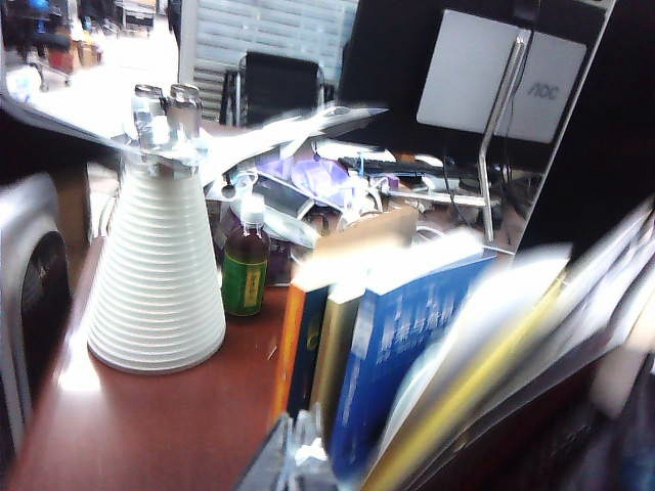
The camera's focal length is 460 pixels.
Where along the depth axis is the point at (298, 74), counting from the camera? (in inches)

97.5 in

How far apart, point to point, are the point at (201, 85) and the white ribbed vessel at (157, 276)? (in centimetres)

232.4 cm

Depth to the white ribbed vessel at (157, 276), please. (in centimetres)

52.2 cm

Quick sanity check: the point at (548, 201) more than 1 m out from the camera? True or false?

false

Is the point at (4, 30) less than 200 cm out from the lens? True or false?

false

